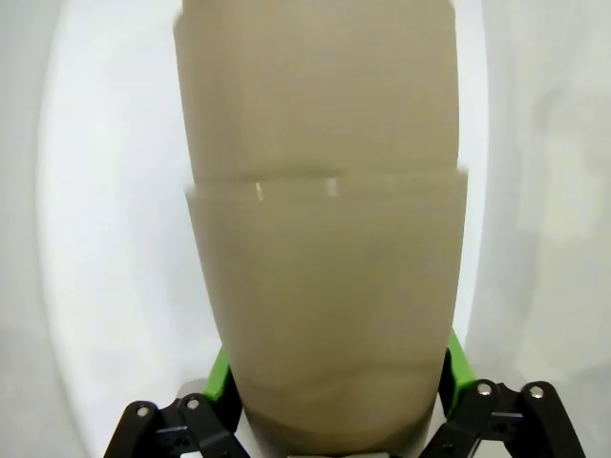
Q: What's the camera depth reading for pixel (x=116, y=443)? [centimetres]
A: Pixel (x=116, y=443) appears at a camera distance of 7.2 cm.
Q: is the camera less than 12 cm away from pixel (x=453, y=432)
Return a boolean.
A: True
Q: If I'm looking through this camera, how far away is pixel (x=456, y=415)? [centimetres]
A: The distance between the lens and pixel (x=456, y=415) is 8.0 cm.
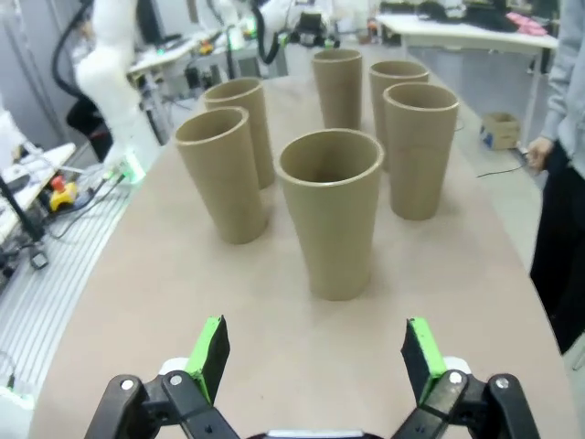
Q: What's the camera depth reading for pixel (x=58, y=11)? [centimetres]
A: Pixel (x=58, y=11) appears at a camera distance of 270.9 cm.
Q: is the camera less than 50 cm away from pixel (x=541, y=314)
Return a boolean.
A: True
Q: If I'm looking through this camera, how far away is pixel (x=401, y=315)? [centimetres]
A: The distance between the lens and pixel (x=401, y=315) is 31.9 cm.
